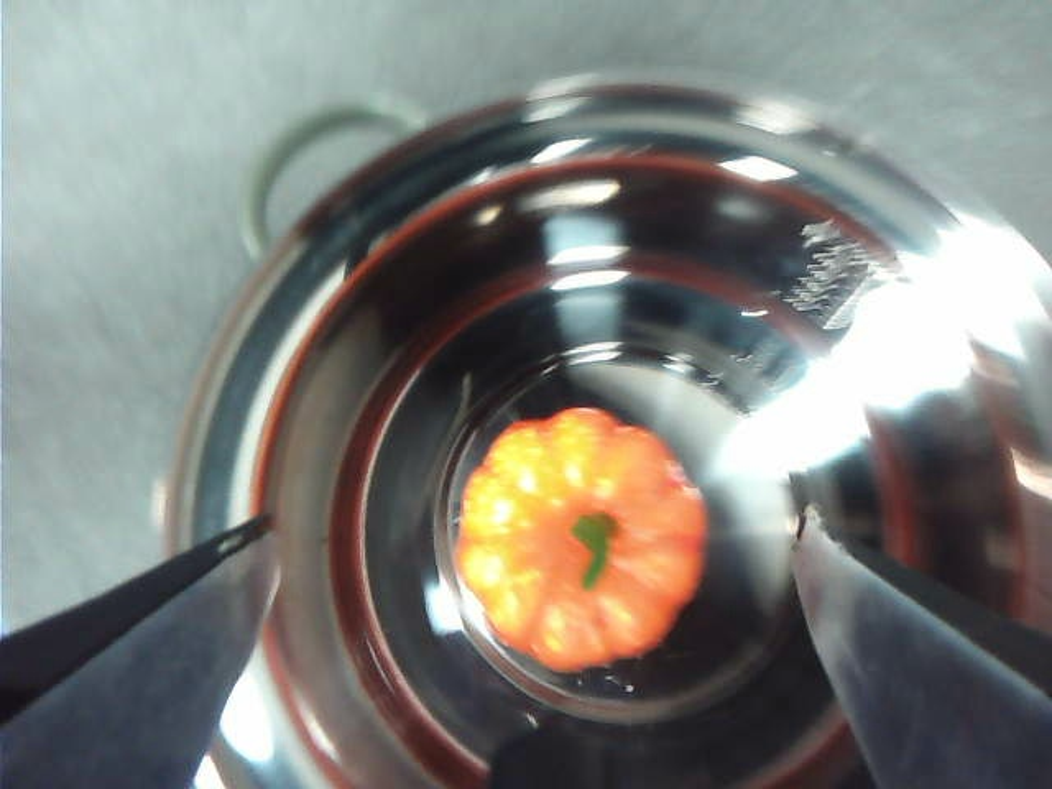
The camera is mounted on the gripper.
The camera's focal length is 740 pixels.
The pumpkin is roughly 7.2cm across.
